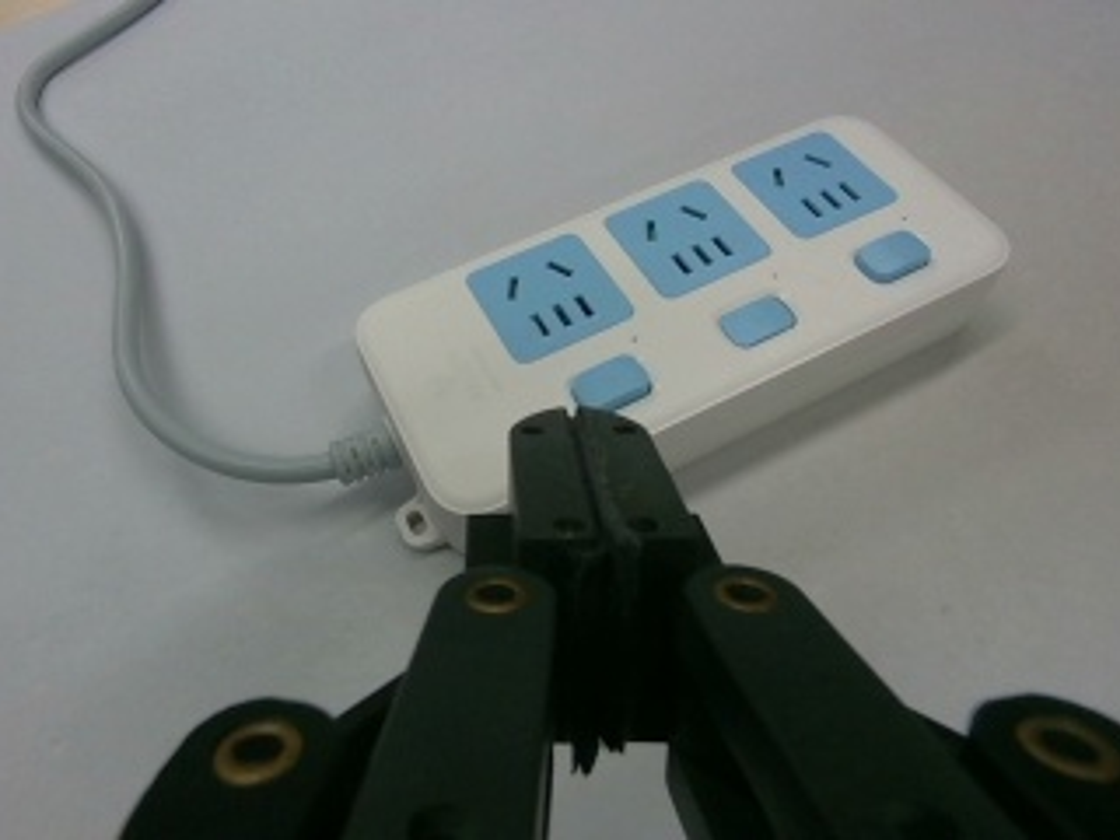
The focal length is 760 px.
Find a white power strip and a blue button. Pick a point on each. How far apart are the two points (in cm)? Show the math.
White power strip: pixel (729, 292), depth: about 19.6 cm
Blue button: pixel (894, 253), depth: about 19.7 cm
Difference across the image: about 4.5 cm
Depth difference = 19.7 - 19.6 = 0.1 cm
Straight-line distance = sqrt(difference across the image^2 + depth difference^2) = sqrt(4.5^2 + 0.1^2) = 4.5 cm
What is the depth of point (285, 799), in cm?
5.3
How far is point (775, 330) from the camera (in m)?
0.189
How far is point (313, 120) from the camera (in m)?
0.292
